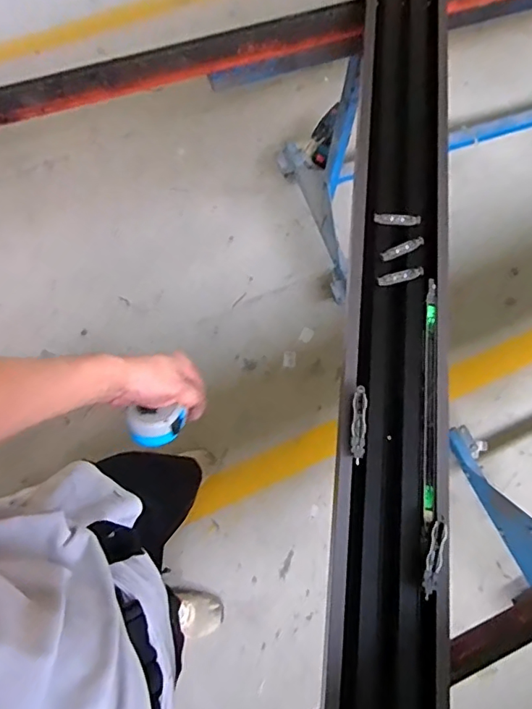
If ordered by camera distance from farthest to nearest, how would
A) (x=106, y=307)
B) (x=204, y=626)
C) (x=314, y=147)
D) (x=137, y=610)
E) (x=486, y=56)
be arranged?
1. (x=486, y=56)
2. (x=314, y=147)
3. (x=106, y=307)
4. (x=204, y=626)
5. (x=137, y=610)

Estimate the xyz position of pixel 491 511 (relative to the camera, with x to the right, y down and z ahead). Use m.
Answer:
(0.608, 0.423, 1.327)

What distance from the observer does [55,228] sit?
70.39 inches

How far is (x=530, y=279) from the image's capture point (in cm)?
176.7

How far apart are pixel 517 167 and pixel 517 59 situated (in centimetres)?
57.9

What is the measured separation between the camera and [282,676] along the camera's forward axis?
1.287 m

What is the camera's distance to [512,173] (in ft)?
6.123

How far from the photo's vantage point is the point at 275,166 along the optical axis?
1.821 m

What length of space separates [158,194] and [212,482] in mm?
1040

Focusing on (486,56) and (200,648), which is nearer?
(200,648)

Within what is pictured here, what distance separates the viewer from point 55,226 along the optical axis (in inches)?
70.56

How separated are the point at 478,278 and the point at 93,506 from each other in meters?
1.564

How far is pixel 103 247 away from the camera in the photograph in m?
1.756

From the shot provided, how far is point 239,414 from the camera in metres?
1.569

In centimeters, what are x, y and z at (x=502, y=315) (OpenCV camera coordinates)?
(80.6, -13.0, 171.1)

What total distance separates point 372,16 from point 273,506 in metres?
1.172

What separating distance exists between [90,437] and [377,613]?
3.869 ft

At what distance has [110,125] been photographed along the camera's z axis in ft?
6.193

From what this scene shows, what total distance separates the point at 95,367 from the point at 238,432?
1060mm

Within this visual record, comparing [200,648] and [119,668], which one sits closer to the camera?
[119,668]

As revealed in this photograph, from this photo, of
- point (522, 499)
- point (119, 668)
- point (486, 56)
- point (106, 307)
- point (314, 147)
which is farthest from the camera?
point (486, 56)

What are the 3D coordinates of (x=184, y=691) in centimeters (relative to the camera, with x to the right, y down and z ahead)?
(-21.7, 89.7, 129.5)

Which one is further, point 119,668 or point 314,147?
point 314,147
